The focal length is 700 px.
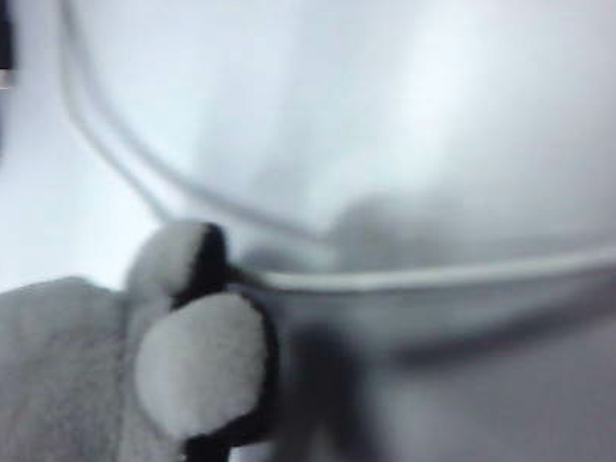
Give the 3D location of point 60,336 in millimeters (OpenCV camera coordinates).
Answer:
(-41, 18, 114)

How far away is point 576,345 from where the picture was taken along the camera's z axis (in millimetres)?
100

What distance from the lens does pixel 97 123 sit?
199mm

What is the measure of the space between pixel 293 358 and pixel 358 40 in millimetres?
64

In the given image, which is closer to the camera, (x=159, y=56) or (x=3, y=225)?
(x=159, y=56)

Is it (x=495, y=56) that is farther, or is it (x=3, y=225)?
(x=3, y=225)

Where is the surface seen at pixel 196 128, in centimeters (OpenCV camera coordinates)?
(-2.6, -2.4, 16.3)

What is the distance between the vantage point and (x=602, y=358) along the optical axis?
98mm

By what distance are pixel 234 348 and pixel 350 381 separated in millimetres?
44

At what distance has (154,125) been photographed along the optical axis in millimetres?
176

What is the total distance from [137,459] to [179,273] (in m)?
0.030

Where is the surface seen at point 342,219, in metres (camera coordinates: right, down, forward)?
(0.006, -0.002, 0.131)

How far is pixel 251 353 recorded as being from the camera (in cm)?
9.5

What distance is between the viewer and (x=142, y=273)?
0.119m

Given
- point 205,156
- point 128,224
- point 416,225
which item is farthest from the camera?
point 128,224

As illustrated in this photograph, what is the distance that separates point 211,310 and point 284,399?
0.056m

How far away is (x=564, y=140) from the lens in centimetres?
9.9

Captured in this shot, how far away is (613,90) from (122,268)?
0.465ft

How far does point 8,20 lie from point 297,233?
0.523 feet

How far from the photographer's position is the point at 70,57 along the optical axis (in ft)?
0.682

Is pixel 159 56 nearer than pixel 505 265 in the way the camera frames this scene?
No

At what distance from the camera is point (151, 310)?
11.4 centimetres

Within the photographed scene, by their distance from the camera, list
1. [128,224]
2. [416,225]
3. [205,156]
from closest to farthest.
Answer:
[416,225] → [205,156] → [128,224]
